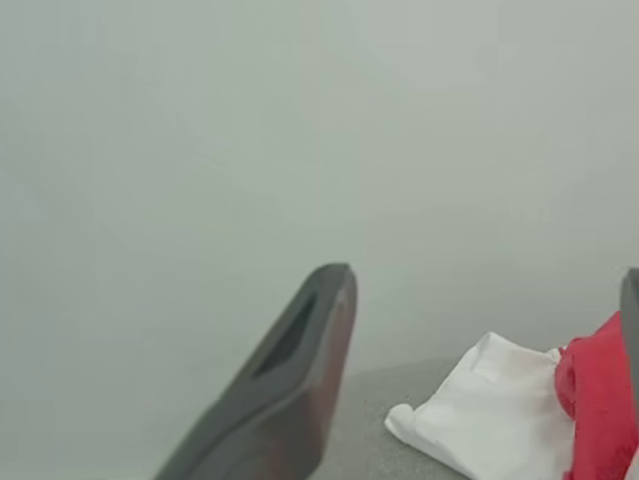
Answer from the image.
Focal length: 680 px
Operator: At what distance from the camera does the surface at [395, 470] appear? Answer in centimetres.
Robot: 36.3cm
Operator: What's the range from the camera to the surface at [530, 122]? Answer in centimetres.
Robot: 63.3cm
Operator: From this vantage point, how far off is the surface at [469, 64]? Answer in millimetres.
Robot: 611mm
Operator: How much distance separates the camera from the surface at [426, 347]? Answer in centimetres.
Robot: 72.1cm
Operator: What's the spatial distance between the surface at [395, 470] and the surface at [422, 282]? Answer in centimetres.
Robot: 34.8cm
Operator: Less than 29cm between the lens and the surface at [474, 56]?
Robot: no
